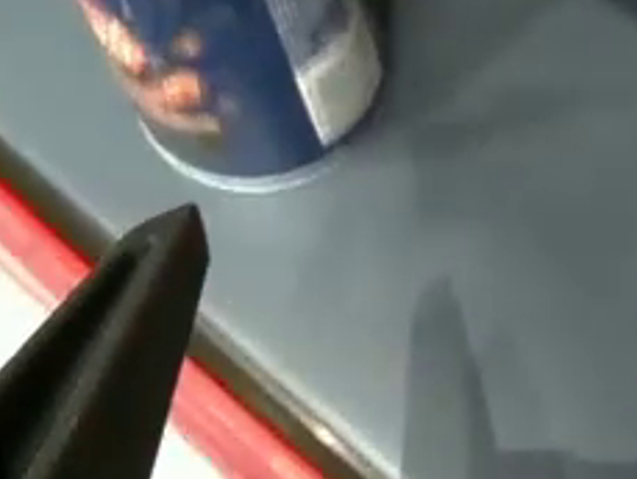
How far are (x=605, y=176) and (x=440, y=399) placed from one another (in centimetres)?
7.2

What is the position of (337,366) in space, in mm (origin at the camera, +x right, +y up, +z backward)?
(6, -32, -229)

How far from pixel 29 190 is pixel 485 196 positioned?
0.418 ft

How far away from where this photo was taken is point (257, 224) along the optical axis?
0.815 ft

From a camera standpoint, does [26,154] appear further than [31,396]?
Yes

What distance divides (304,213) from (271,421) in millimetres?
55

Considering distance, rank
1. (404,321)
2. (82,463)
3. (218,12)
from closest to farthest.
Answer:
(82,463), (218,12), (404,321)

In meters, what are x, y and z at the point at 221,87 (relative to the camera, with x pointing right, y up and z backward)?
(-0.020, 0.033, -0.207)

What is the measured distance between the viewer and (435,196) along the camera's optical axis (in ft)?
0.785

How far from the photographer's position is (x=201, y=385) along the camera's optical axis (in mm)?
233

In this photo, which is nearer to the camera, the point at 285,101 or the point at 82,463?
the point at 82,463

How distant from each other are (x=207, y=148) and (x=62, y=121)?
2.46 inches

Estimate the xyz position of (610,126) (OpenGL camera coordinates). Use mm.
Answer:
(78, 30, -234)

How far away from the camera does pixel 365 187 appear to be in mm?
244

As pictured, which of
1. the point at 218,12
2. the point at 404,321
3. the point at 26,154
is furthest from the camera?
the point at 26,154

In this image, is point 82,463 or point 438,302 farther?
point 438,302

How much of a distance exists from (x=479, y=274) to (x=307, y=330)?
46mm

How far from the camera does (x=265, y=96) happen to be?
212mm

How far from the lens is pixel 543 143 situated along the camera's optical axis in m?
0.237

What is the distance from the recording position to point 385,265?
0.236 metres

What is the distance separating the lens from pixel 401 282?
0.765 ft

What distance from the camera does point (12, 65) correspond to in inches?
11.33
